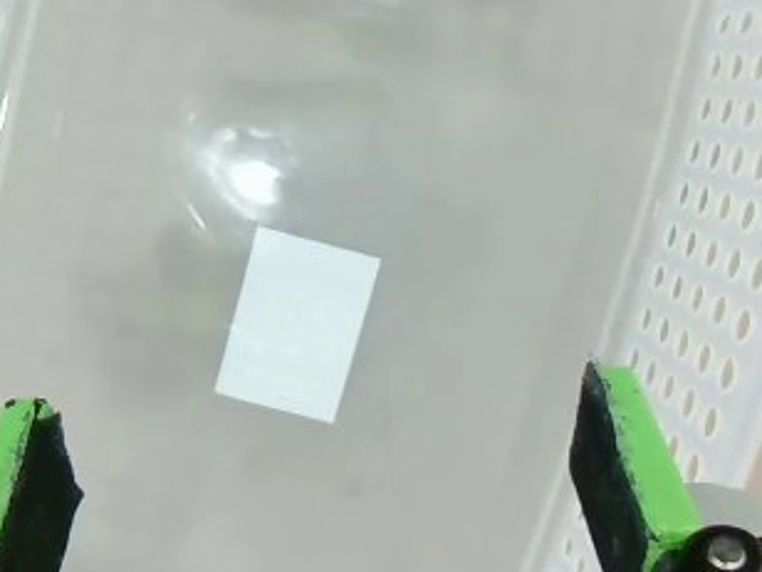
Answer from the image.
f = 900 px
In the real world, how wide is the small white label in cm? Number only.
3.6

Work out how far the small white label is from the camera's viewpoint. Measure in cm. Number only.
25.4

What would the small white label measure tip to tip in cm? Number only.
5.1

